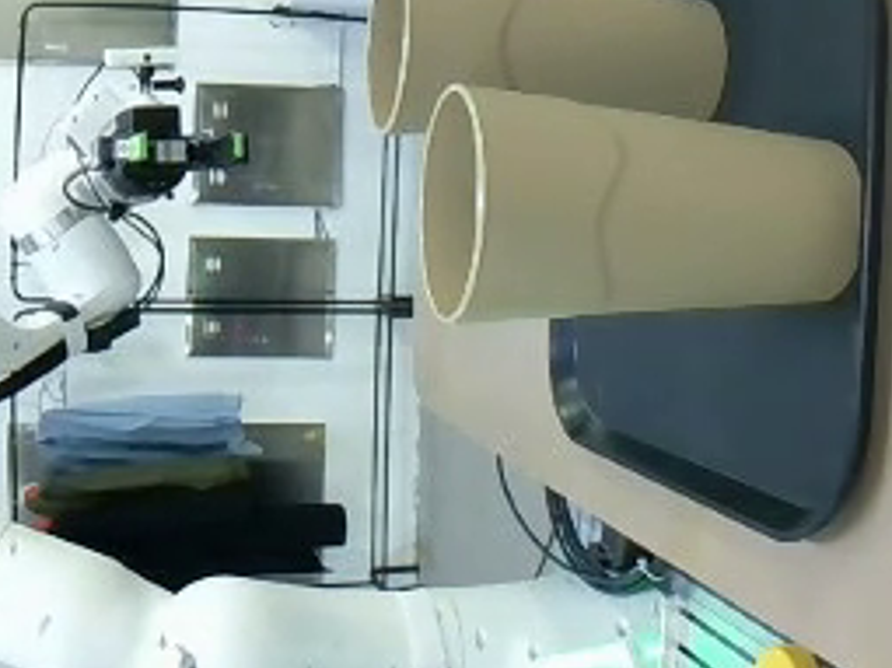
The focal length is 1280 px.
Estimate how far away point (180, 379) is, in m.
4.272
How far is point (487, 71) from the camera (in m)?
0.555
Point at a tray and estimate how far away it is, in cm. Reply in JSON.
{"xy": [736, 407], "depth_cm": 57.8}
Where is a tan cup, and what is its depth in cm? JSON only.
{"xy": [456, 19], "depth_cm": 55.3}
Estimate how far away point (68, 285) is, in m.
1.327
